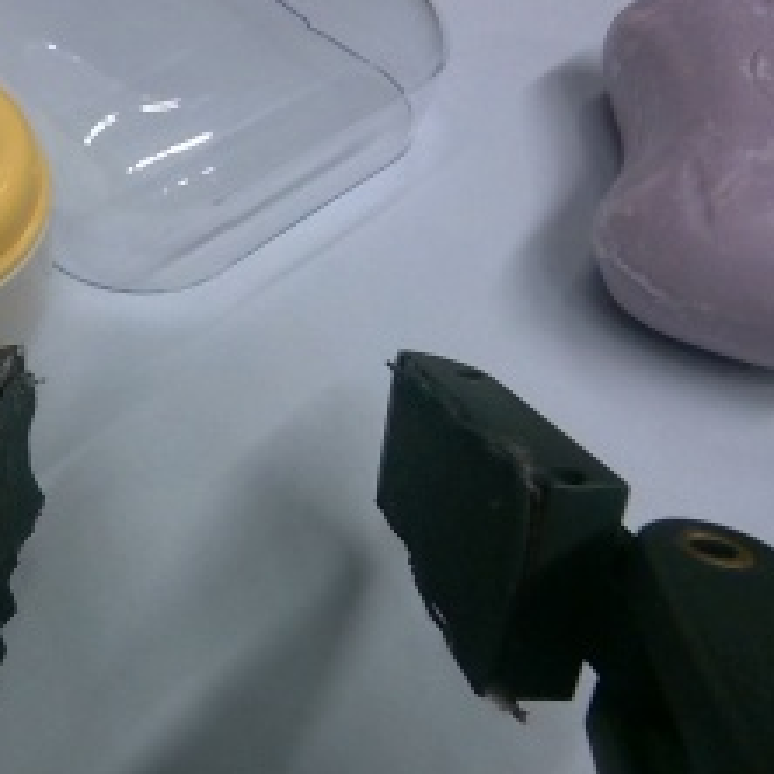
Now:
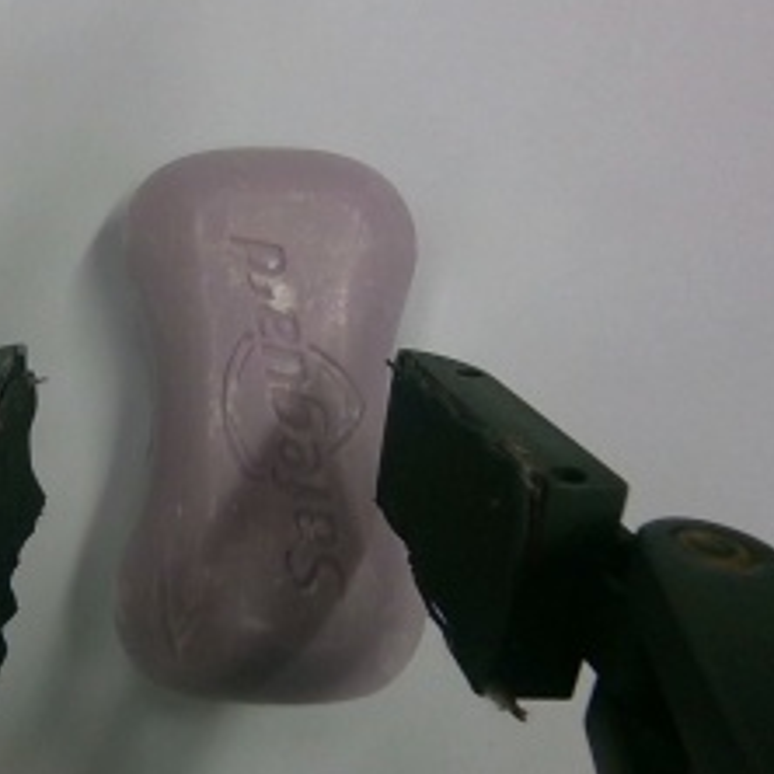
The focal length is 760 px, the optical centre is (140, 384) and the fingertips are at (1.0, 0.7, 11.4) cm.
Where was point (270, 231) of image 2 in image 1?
out of view
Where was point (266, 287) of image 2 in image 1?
out of view
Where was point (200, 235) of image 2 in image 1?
out of view
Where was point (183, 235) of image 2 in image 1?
out of view
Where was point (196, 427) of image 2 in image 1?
[725, 81]
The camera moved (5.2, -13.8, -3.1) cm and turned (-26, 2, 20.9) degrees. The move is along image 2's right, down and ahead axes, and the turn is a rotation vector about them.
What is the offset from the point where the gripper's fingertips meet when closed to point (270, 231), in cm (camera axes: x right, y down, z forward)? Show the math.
In image 1: out of view, so can't triangulate
Depth: about 12.1 cm
Right of the camera = (x - centre x) * depth / focal length = (270 - 140) * 12.1 / 760 = 2.1 cm
Down from the camera = (y - centre y) * depth / focal length = (231 - 384) * 12.1 / 760 = -2.4 cm
From the fingertips = (right, down, depth) - fingertips = (2.1, -2.4, 12.1) - (1.0, 0.7, 11.4) = (1.1, -3.1, 0.7) cm
Between the fingers? no
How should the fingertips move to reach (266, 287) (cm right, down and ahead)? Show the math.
In image 1: out of view, so can't triangulate
Depth: about 12.0 cm
Right of the camera = (x - centre x) * depth / focal length = (266 - 140) * 12.0 / 760 = 2.0 cm
Down from the camera = (y - centre y) * depth / focal length = (287 - 384) * 12.0 / 760 = -1.5 cm
From the fingertips = (right, down, depth) - fingertips = (2.0, -1.5, 12.0) - (1.0, 0.7, 11.4) = (1.0, -2.2, 0.6) cm
Between the fingers? no
